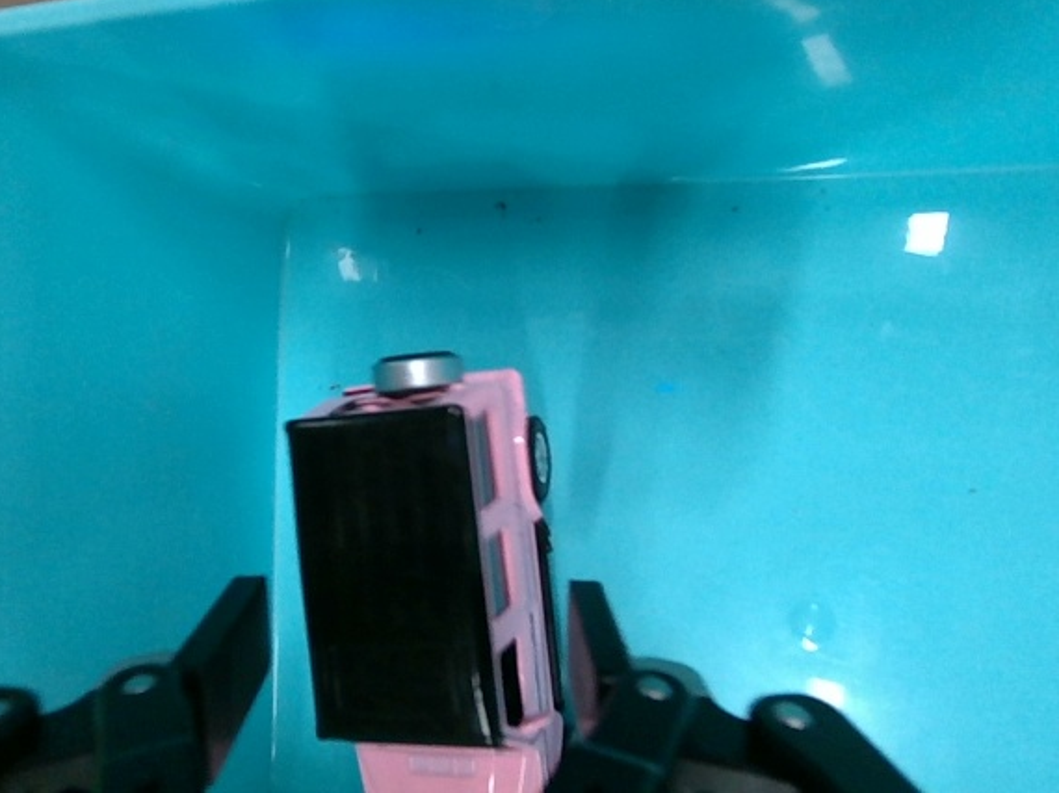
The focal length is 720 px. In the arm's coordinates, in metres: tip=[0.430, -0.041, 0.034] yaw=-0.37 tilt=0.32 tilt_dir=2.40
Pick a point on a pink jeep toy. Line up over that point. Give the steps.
Pink jeep toy: pixel (428, 571)
Going straight down, the gripper lands at: (421, 611)
Offset right in the image: about 0.010 m
Offset up in the image: about 0.016 m
Image right, in the arm's axes = (cos(yaw), sin(yaw)) = (cos(-0.37), sin(-0.37)) = (0.932, -0.362)
Image up, in the arm's axes = (-sin(yaw), cos(yaw)) = (0.362, 0.932)
Move = offset right * image right + offset up * image up = 0.010 * (0.932, -0.362) + 0.016 * (0.362, 0.932) = (0.015, 0.011) m
New position = tip + move = (0.430, -0.041) + (0.015, 0.011) = (0.445, -0.030) m
Length of the move = sqrt(0.015^2 + 0.011^2) = 0.019 m
Lined up already (within 0.02 m)? 0.019 < 0.02, so yes
